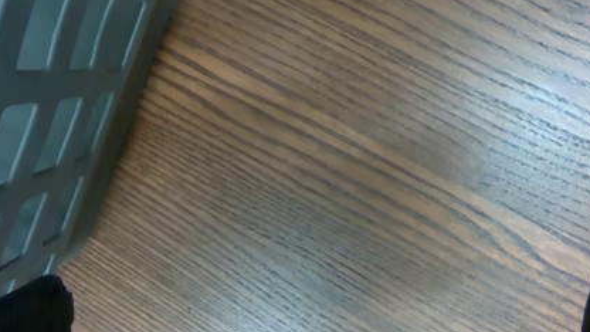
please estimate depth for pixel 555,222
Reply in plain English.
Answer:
It's about 0.196 meters away.
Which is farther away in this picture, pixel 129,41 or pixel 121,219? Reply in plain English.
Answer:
Pixel 121,219 sits farther back.
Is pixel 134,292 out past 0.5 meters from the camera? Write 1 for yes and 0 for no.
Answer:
0
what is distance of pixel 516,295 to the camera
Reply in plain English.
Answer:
It's 0.205 meters away.
